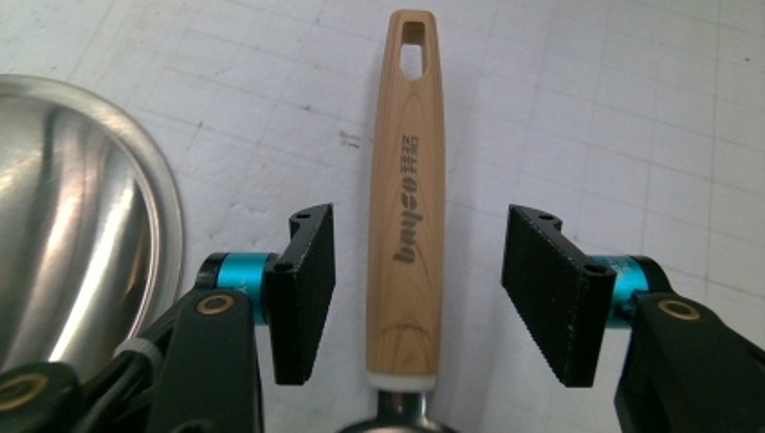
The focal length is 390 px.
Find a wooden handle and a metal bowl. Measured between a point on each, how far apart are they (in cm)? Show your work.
Wooden handle: at (405, 282), depth ≈ 11.1 cm
Metal bowl: at (91, 230), depth ≈ 12.9 cm
Difference in the image plane ≈ 10.4 cm
Depth difference = 12.9 - 11.1 = 1.8 cm
Total distance = √(difference in the image plane² + depth difference²) = √(10.4² + 1.8²) = 10.6 cm
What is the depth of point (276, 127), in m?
0.148
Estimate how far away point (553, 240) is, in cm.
8.0
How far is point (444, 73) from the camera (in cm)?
15.8
